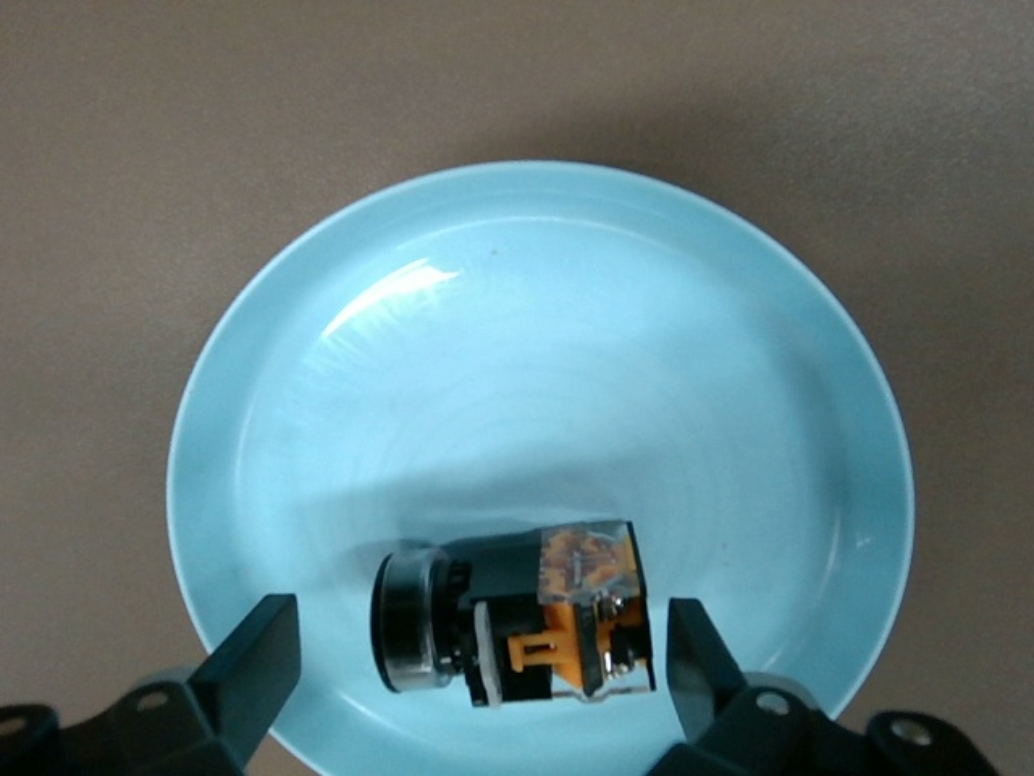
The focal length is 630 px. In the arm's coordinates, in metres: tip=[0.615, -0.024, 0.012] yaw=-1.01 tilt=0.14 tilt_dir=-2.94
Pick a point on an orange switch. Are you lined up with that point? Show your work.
Orange switch: at (517, 629)
Spot straight below the gripper: (482, 631)
Gap right in the image ≈ 0.011 m
Gap up in the image ≈ 0.013 m
Image right, in the arm's axes = (cos(yaw), sin(yaw)) = (cos(-1.01), sin(-1.01)) = (0.532, -0.847)
Image up, in the arm's axes = (-sin(yaw), cos(yaw)) = (0.847, 0.532)
Move = gap right * image right + gap up * image up = 0.011 * (0.532, -0.847) + 0.013 * (0.847, 0.532) = (0.017, -0.002) m
Target = tip + move = (0.615, -0.024) + (0.017, -0.002) = (0.632, -0.026) m
Length of the move = sqrt(0.017^2 + (-0.002)^2) = 0.017 m
Lined up (within 0.02 m)? 0.017 < 0.02, so yes
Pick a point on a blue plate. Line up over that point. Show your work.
Blue plate: at (533, 324)
Spot straight below the gripper: (482, 631)
Gap right in the image ≈ 0.014 m
Gap up in the image ≈ 0.079 m
Image right, in the arm's axes = (cos(yaw), sin(yaw)) = (cos(-1.01), sin(-1.01)) = (0.532, -0.847)
Image up, in the arm's axes = (-sin(yaw), cos(yaw)) = (0.847, 0.532)
Move = gap right * image right + gap up * image up = 0.014 * (0.532, -0.847) + 0.079 * (0.847, 0.532) = (0.074, 0.030) m
Target = tip + move = (0.615, -0.024) + (0.074, 0.030) = (0.689, 0.006) m
Length of the move = sqrt(0.074^2 + 0.030^2) = 0.080 m
Lined up before moving (within 0.02 m)? 0.080 >= 0.02, so no
